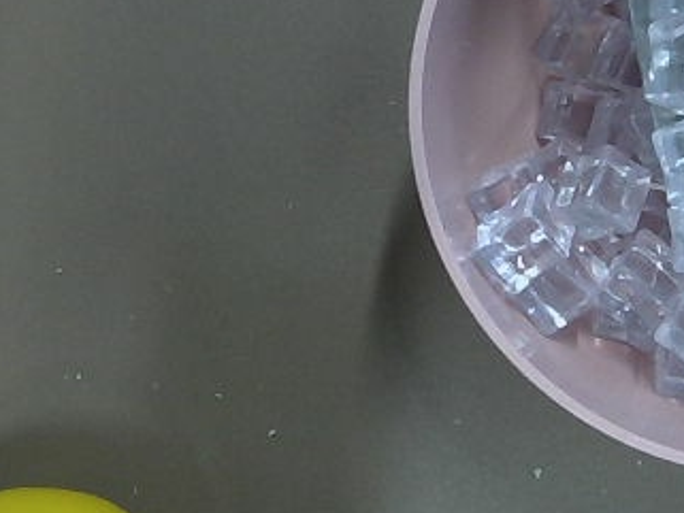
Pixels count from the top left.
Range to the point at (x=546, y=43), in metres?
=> 0.330 m, roughly.
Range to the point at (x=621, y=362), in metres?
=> 0.303 m, roughly.
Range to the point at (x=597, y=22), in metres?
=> 0.309 m, roughly.
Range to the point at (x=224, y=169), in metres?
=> 0.370 m, roughly.
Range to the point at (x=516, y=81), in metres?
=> 0.335 m, roughly.
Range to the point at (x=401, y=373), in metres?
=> 0.363 m, roughly.
